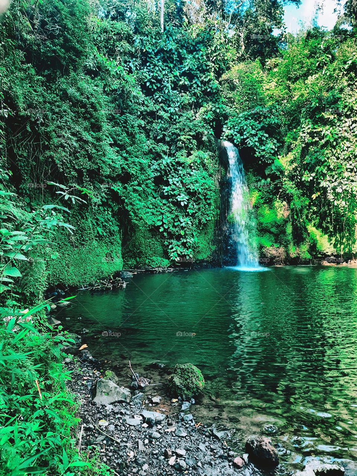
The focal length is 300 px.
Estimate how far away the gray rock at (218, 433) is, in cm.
287.1
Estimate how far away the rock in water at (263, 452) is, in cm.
251.8
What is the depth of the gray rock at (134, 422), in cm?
299.8
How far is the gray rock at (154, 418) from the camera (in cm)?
308.6
